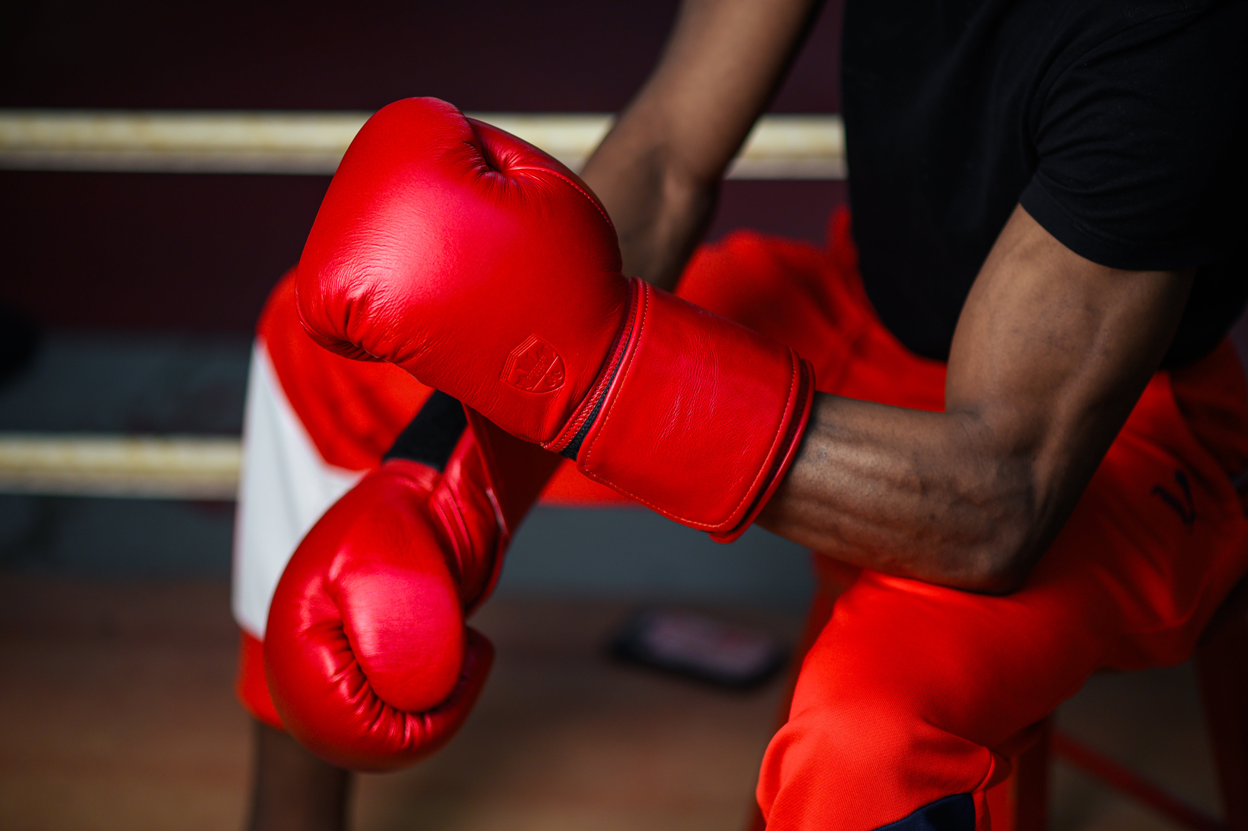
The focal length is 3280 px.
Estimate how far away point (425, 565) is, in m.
2.03
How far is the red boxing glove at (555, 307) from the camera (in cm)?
196.2
